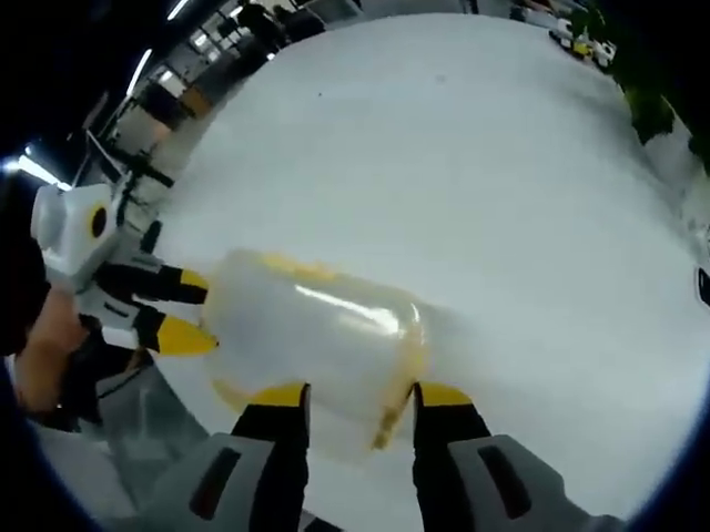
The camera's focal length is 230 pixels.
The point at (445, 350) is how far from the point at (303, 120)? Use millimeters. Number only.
376

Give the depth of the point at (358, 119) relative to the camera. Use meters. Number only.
0.268

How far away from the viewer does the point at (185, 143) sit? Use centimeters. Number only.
273.4

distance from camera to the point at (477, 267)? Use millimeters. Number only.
173

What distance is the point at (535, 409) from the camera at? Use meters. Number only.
0.123

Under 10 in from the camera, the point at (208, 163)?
no

